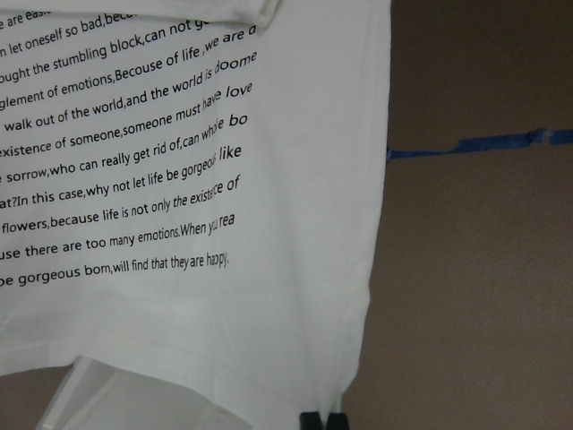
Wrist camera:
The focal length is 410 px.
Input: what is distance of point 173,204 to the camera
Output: 27.2 centimetres.
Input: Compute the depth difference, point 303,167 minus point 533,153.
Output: -6.9 centimetres.
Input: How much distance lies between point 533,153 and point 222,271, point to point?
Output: 23.1 centimetres.
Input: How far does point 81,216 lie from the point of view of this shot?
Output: 28.0 centimetres.
